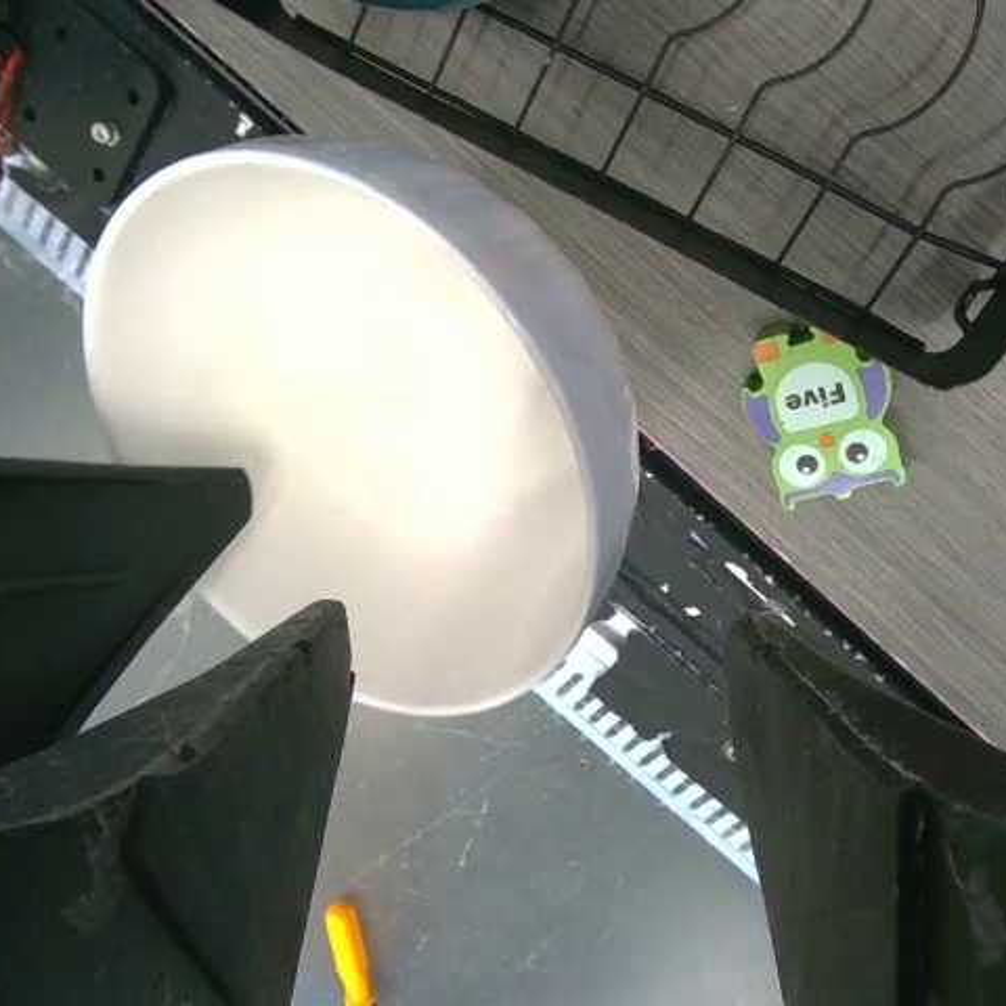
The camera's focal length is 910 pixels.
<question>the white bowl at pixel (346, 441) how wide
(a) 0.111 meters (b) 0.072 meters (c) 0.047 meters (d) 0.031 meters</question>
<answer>a</answer>
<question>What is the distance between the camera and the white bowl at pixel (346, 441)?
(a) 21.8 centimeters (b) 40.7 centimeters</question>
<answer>a</answer>
